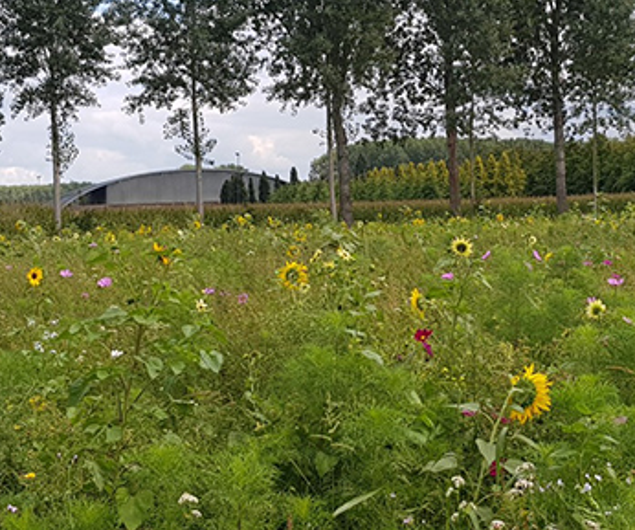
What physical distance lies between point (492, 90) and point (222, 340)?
68.7 ft

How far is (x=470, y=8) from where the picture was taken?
21339 millimetres

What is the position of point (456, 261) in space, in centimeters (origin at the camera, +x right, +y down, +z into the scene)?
(60, -2, 362)

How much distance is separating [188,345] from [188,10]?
22.7 m

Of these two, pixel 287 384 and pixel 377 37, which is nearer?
pixel 287 384

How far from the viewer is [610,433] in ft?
7.84

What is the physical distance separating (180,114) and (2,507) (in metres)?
23.7

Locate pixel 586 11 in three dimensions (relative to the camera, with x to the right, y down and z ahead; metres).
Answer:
(7.51, -7.06, 22.86)

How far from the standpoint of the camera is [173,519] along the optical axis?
6.89ft

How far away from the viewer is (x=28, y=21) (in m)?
24.2

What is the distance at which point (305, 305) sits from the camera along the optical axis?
333 centimetres

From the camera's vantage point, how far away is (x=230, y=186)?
44.6 m

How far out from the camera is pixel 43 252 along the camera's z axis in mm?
7557

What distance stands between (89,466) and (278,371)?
0.88 m

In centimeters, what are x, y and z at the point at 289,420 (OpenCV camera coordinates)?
(-9, 47, 258)

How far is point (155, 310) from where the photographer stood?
8.70 ft

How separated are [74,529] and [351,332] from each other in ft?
3.40

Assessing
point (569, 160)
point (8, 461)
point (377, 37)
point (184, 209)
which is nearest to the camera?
point (8, 461)

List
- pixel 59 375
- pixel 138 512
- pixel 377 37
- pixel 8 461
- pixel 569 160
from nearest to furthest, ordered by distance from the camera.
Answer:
pixel 138 512 < pixel 8 461 < pixel 59 375 < pixel 377 37 < pixel 569 160

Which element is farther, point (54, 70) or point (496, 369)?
point (54, 70)

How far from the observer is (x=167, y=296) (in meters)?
2.74

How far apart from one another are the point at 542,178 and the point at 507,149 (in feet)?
19.8

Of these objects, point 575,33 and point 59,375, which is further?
point 575,33
